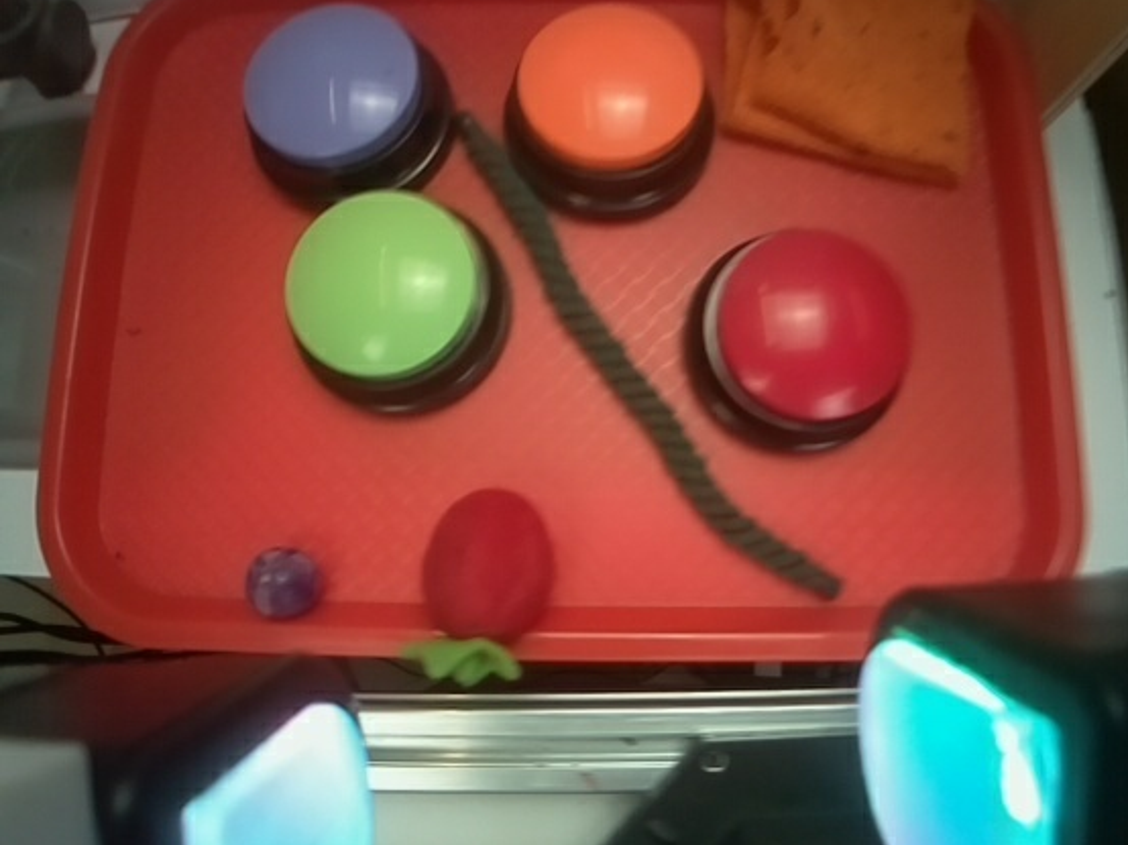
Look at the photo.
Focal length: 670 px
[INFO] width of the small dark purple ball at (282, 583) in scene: 1.0 inches
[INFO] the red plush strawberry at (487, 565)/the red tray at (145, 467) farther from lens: the red tray
